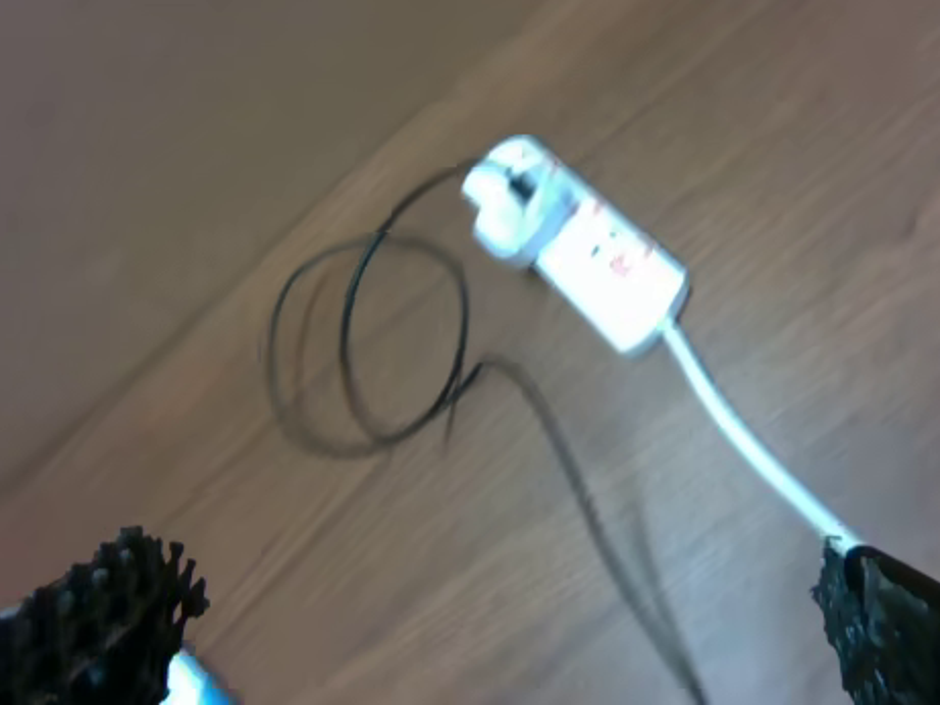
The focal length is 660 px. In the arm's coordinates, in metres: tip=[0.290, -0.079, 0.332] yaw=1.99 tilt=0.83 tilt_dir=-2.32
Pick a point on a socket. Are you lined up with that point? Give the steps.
Socket: at (608, 274)
Going straight down, the gripper lands at: (740, 561)
Error right in the picture ≈ -0.070 m
Error up in the picture ≈ 0.190 m
Picture right, in the arm's axes = (cos(yaw), sin(yaw)) = (cos(1.99), sin(1.99)) = (-0.407, 0.913)
Picture up, in the arm's axes = (-sin(yaw), cos(yaw)) = (-0.913, -0.407)
Move = error right × picture right + error up × picture up = -0.070 × (-0.407, 0.913) + 0.190 × (-0.913, -0.407) = (-0.145, -0.141) m
New position = tip + move = (0.290, -0.079) + (-0.145, -0.141) = (0.145, -0.220) m
Length of the move = √((-0.145)² + (-0.141)²) = 0.202 m
Lined up (within 0.02 m)? 0.202 ≥ 0.02, so no
